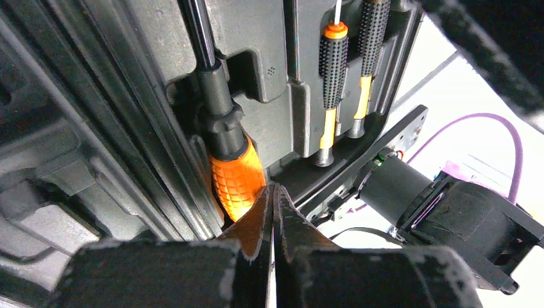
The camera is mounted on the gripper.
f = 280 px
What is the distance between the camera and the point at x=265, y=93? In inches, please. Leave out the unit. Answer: 5
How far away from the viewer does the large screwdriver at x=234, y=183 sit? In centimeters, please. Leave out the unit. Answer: 12
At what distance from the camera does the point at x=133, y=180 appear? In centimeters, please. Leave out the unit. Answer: 10
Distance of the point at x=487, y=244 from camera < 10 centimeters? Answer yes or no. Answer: no
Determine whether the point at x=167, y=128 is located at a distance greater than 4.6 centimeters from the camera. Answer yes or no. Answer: yes
